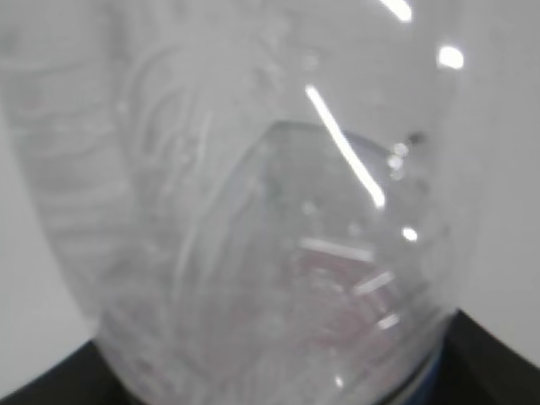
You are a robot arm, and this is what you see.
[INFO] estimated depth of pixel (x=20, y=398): 7.4 cm.
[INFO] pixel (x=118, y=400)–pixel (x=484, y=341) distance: 6.3 cm.
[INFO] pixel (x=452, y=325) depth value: 9.2 cm.
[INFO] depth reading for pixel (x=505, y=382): 7.4 cm.
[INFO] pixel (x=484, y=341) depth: 8.8 cm.
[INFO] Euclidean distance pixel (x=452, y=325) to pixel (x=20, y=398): 7.3 cm.
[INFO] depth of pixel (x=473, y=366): 7.9 cm.
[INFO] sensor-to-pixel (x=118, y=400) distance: 7.9 cm.
